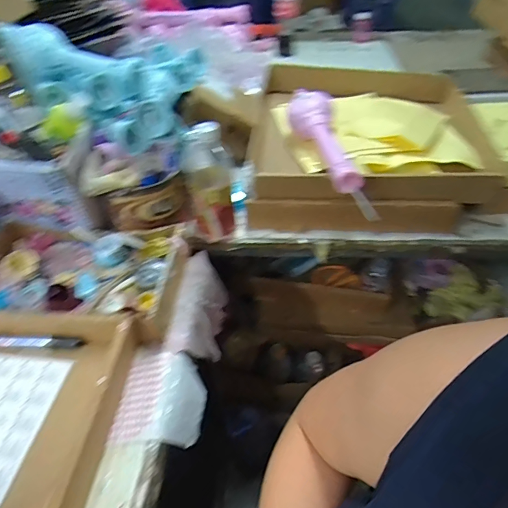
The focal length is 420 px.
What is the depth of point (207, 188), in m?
0.639
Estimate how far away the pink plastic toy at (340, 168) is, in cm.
71.5
